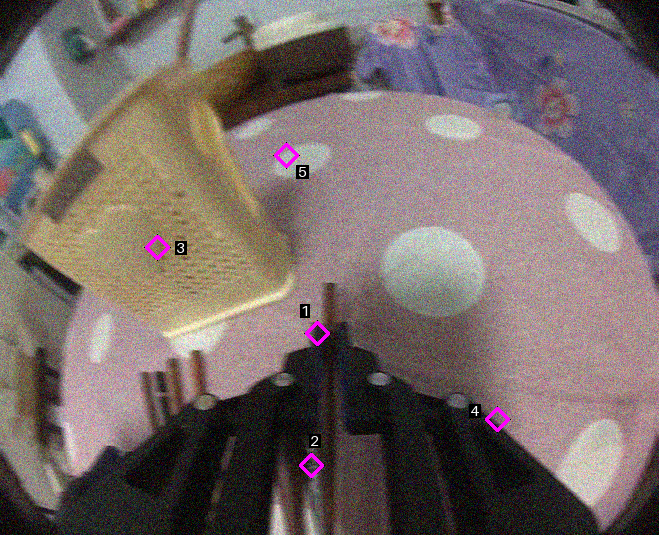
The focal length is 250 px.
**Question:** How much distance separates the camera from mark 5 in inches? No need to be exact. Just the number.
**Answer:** 11

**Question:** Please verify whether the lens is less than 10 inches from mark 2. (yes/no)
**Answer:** yes

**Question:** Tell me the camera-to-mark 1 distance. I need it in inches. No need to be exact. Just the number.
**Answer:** 4

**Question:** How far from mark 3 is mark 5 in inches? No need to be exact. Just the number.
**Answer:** 9

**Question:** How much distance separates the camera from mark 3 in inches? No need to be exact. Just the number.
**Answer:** 4

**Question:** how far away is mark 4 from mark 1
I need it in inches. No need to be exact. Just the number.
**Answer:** 4

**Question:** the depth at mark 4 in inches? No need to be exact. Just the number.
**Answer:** 4

